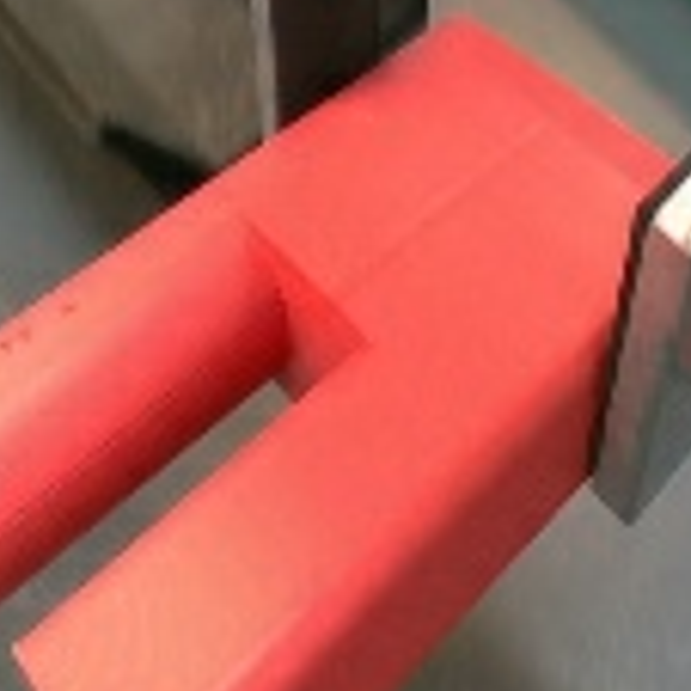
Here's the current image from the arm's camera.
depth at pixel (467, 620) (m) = 0.203
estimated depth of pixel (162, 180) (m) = 0.264
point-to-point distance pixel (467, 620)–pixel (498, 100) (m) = 0.085
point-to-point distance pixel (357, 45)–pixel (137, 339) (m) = 0.059
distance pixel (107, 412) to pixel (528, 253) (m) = 0.064
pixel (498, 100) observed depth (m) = 0.164
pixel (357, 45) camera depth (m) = 0.173
